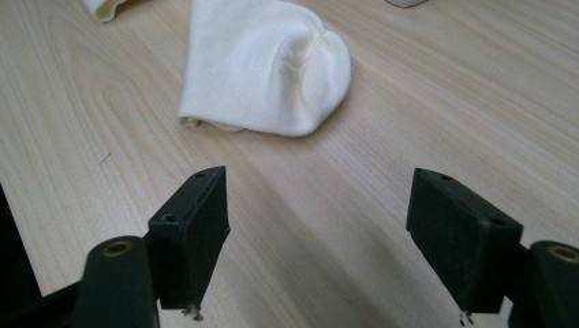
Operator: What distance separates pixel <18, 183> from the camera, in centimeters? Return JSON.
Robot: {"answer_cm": 15.4}
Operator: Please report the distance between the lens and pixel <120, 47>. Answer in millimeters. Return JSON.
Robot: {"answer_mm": 191}
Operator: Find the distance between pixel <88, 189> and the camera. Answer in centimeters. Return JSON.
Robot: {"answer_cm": 14.9}
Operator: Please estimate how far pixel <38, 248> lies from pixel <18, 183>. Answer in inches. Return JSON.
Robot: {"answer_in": 1.6}
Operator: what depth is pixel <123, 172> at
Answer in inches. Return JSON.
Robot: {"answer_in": 5.9}
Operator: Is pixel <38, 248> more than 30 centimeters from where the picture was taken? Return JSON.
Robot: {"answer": false}
